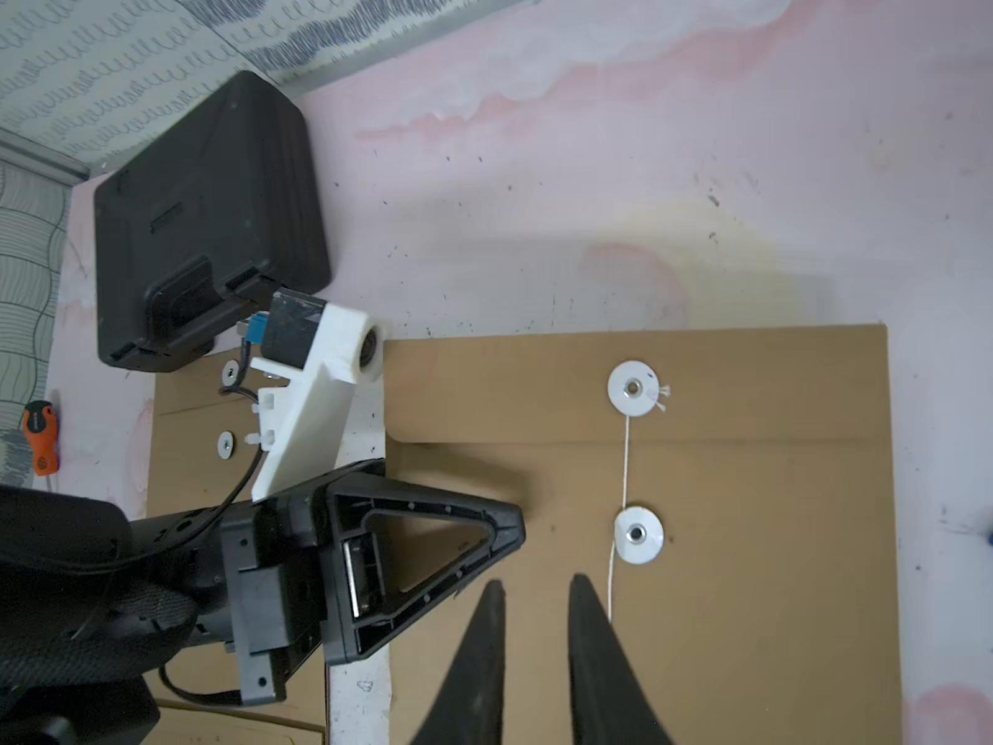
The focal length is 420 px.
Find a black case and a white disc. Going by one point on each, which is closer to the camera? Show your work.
Black case: pixel (208, 215), depth ~ 34.8 cm
White disc: pixel (638, 534), depth ~ 19.9 cm
Depths: 19.9 < 34.8
Closer to the camera: white disc
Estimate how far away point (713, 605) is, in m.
0.192
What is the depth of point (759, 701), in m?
0.189
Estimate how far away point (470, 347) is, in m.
0.210
